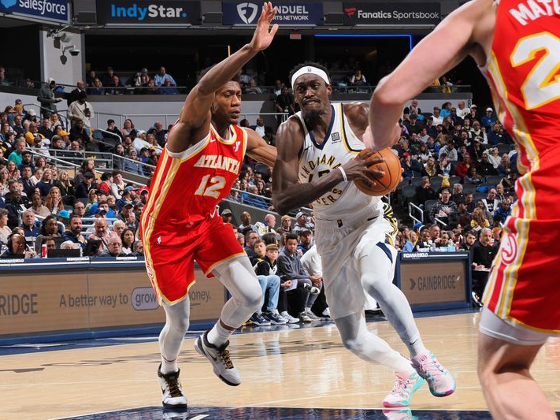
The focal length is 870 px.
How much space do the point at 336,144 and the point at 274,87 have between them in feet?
79.5

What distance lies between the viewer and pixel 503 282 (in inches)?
100

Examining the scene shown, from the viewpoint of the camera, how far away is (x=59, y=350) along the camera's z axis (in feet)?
34.6

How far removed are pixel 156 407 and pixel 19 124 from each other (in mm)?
15356

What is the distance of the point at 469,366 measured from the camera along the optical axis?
747cm

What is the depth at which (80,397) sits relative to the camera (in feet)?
21.2

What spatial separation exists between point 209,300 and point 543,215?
36.3 feet

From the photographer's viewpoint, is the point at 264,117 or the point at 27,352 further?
the point at 264,117

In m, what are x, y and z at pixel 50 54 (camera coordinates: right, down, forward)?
(-7.21, -4.88, 27.64)

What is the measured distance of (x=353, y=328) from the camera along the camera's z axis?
5.63 metres

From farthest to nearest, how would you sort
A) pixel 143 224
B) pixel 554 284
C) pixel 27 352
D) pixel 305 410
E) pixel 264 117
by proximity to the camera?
1. pixel 264 117
2. pixel 27 352
3. pixel 143 224
4. pixel 305 410
5. pixel 554 284

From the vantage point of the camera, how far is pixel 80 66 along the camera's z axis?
2847cm

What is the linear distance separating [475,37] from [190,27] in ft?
89.8

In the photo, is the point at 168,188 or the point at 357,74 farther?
the point at 357,74

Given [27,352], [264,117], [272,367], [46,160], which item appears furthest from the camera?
[264,117]

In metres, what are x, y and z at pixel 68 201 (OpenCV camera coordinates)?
(-3.93, -0.16, 16.36)

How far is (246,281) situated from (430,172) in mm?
19532

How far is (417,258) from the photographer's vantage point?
15.8 m

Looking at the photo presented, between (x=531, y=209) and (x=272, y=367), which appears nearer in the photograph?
(x=531, y=209)

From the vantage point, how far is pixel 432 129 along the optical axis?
2823cm

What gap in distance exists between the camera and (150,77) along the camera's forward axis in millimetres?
29224

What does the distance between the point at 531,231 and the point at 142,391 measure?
4865mm

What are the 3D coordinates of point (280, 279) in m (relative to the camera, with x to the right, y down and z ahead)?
(0.01, 1.07, 13.48)
